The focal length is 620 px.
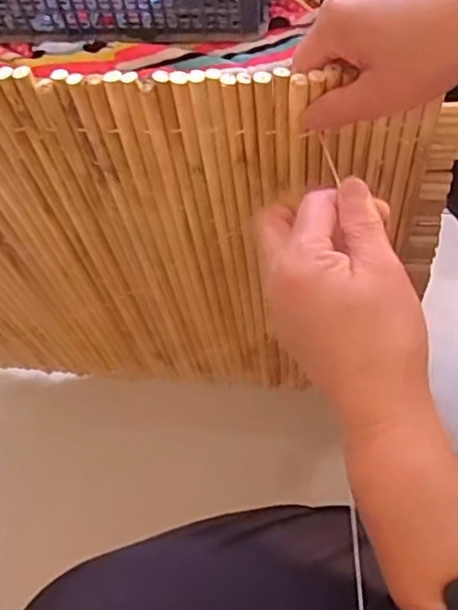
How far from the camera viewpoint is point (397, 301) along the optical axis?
0.282 m

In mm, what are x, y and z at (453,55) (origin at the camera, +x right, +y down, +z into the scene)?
(105, -116, 270)

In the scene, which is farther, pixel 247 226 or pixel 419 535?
pixel 247 226

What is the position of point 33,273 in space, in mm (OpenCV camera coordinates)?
(-166, -31, 544)

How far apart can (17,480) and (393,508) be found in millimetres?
626

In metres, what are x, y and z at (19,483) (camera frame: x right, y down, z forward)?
(-0.246, 0.203, 0.796)

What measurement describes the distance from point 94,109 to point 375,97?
0.531 ft

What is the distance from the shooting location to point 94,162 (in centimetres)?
39.7

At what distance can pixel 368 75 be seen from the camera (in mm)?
295

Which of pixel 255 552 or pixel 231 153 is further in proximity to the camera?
pixel 231 153

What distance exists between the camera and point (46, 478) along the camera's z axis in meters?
0.811

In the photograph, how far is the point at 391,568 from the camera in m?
0.274

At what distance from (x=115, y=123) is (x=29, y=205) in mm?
117

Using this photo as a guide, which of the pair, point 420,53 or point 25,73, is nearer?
point 420,53

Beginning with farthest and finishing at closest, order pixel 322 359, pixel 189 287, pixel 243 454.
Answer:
pixel 243 454 → pixel 189 287 → pixel 322 359

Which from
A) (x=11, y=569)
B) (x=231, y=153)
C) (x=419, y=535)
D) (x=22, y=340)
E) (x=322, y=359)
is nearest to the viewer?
(x=419, y=535)

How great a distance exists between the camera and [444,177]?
40.8cm

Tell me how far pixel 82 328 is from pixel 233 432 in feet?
1.082

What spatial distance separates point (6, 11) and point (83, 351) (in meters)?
0.602

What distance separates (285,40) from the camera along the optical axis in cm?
94.9

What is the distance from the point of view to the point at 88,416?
842mm

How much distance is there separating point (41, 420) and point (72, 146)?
0.513 meters

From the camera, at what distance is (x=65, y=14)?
37.26 inches
